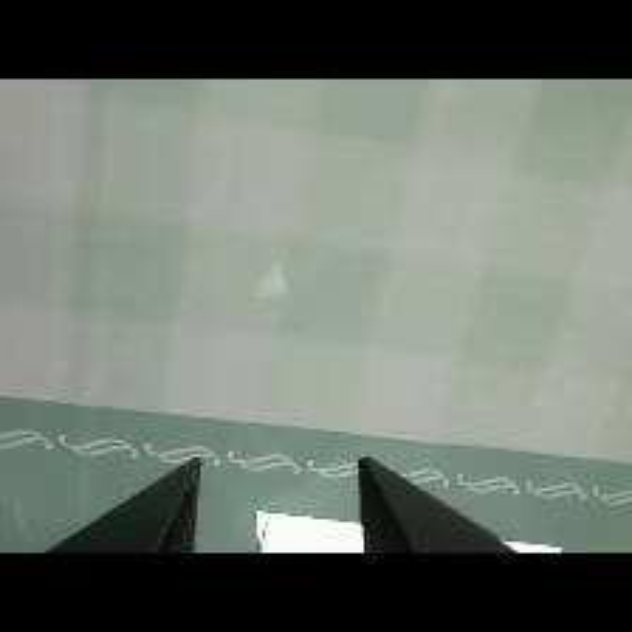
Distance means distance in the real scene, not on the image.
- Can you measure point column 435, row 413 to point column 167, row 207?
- 15.4 centimetres.
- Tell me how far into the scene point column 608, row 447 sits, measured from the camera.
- 32.2 centimetres.
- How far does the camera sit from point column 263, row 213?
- 25.8 centimetres.
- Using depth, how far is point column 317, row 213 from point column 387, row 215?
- 2.9 centimetres.
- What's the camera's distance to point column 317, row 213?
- 26.0 centimetres.
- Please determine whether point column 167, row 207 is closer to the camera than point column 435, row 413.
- Yes.
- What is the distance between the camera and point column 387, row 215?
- 26.4 centimetres.
